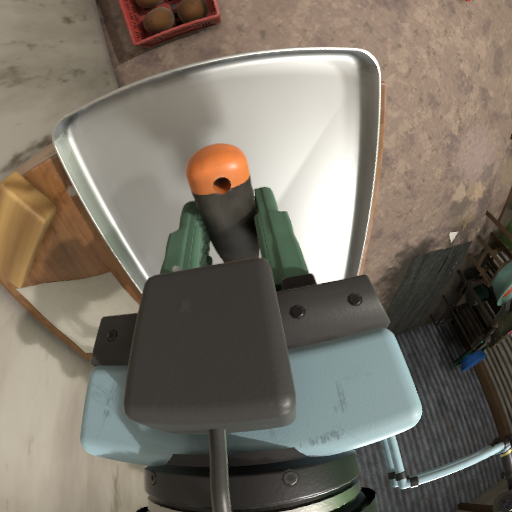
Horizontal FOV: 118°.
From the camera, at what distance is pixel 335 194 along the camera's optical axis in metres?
0.231

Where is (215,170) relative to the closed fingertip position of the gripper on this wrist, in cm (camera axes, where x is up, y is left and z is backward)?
(1.1, 0.2, 4.7)

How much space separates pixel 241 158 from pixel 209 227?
0.137 ft

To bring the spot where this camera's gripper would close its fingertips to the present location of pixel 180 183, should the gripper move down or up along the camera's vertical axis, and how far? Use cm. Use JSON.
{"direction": "up", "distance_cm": 3.6}

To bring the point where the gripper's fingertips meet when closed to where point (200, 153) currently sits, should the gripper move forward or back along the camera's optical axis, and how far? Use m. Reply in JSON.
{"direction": "back", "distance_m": 0.041}

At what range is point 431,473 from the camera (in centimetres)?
25.4

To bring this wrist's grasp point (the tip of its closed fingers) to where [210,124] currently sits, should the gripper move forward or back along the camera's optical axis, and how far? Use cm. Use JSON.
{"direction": "forward", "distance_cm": 1.9}

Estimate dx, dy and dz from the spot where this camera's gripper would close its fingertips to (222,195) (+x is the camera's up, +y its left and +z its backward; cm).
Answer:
(0.2, 0.0, 3.8)

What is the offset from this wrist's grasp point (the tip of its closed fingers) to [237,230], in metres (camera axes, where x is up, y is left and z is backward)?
(-0.014, -0.006, 0.019)

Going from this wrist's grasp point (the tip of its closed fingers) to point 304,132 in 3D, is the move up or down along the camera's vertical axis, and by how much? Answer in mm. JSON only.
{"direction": "up", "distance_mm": 75}

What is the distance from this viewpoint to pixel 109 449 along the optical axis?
43 millimetres

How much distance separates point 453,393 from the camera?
1.963 metres

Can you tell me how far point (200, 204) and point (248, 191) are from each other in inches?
1.00

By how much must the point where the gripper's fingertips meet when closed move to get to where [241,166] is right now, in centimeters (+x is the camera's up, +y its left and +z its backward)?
(1.5, -0.9, 4.3)

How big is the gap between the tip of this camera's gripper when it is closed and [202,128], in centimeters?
8.0

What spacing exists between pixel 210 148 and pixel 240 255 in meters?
0.066

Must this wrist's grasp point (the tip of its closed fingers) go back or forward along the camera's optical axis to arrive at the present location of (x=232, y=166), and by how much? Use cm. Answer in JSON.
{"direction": "back", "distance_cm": 4.6}

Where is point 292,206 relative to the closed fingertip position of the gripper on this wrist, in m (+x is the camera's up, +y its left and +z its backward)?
(0.020, -0.051, -0.082)

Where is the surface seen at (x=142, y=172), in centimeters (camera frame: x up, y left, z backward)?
(7.3, 9.9, -19.3)

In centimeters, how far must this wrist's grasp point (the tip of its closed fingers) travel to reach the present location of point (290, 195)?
9.2
